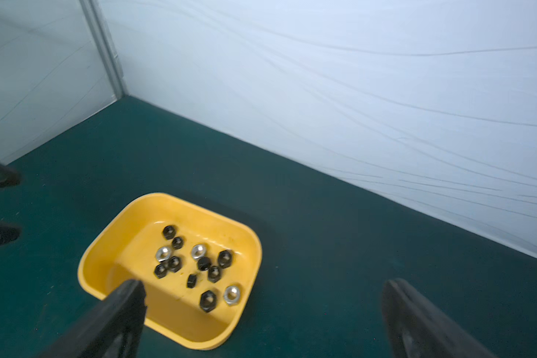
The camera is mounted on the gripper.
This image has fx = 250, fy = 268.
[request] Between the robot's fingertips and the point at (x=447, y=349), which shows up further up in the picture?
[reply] The robot's fingertips are further up in the picture.
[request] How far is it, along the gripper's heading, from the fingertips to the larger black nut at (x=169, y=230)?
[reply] 29.6 centimeters along the approach axis.
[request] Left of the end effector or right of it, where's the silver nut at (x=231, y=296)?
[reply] Left!
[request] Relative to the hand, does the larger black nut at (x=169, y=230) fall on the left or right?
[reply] It's left for the larger black nut at (x=169, y=230).
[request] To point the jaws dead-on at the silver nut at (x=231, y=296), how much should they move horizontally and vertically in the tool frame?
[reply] Shift 4.8 centimeters left and 27.7 centimeters down.
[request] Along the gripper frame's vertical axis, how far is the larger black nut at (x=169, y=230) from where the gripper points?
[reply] You'd move 24.3 centimeters down.
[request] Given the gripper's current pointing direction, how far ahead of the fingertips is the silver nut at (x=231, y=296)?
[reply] Estimated 19.6 centimeters.
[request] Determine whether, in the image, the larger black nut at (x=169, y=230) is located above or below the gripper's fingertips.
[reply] In the image, the larger black nut at (x=169, y=230) is above the gripper's fingertips.
